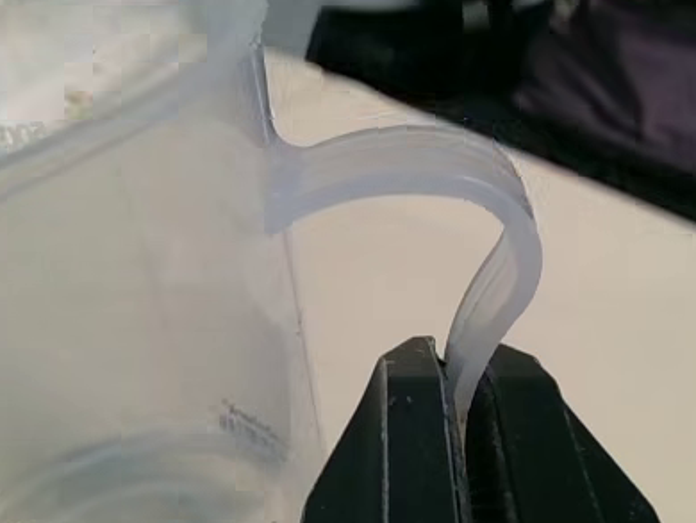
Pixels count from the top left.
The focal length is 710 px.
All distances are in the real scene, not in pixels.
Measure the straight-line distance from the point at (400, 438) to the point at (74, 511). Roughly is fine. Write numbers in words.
Four inches.
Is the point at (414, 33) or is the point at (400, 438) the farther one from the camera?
The point at (414, 33).
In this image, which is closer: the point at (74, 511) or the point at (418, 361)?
The point at (418, 361).
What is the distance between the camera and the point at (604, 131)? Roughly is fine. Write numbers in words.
Twenty-eight inches.
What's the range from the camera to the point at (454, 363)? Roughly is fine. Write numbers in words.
Three inches.
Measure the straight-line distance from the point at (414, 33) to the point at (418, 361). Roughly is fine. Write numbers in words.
Thirty-one inches.
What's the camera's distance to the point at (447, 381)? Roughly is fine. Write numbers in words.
Three inches.
